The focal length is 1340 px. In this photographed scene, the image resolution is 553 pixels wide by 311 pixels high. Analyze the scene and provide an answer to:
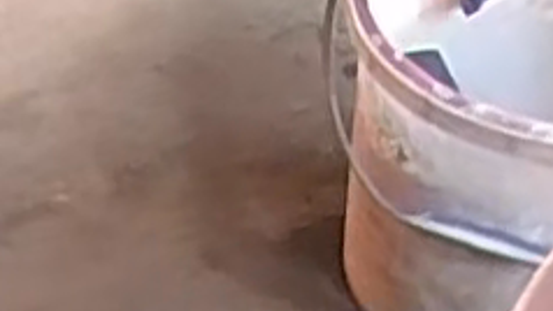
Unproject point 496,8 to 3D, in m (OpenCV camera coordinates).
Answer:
(0.182, -0.122, 1.110)

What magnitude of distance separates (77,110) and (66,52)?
10.3 cm

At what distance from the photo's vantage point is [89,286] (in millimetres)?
1149

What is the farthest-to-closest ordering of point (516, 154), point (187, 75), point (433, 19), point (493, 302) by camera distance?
point (187, 75), point (433, 19), point (493, 302), point (516, 154)

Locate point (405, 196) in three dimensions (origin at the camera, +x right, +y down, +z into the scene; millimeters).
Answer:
(95, 30, 992)

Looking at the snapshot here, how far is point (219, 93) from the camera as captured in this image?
1310 mm

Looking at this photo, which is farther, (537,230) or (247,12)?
(247,12)

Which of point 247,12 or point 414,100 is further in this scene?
point 247,12

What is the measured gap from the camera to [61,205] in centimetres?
121.3

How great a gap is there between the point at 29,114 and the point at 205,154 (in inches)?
7.05

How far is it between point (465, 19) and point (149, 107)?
0.34 m

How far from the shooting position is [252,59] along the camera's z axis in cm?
134.8

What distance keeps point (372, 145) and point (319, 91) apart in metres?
0.30

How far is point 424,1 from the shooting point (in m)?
1.11

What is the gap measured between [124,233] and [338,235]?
190 millimetres

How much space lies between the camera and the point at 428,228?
99.4 cm

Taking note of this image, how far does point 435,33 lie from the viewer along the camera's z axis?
1.14 metres

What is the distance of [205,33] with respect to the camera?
1.38 m

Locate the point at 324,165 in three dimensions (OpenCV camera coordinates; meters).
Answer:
(0.044, 0.010, 1.258)

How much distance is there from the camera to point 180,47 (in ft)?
4.49

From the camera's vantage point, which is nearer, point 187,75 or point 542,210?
point 542,210

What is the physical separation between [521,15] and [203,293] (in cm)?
35.8

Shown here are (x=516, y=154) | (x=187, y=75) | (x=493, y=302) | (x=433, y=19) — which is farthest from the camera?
(x=187, y=75)
